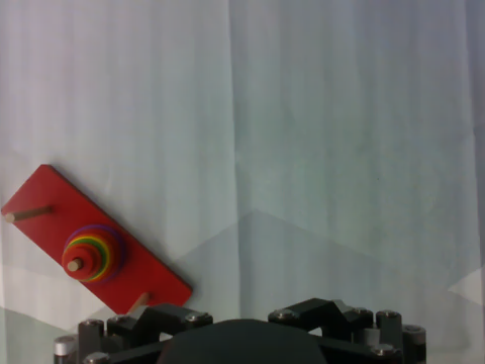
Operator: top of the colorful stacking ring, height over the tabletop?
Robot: Its top is 7.0 centimeters up.
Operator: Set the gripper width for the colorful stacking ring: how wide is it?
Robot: I'd estimate 5.5 centimeters.
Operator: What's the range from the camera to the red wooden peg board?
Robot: About 41.4 centimeters.
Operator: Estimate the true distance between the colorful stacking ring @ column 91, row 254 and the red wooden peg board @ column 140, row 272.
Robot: Somewhere around 6.0 centimeters.
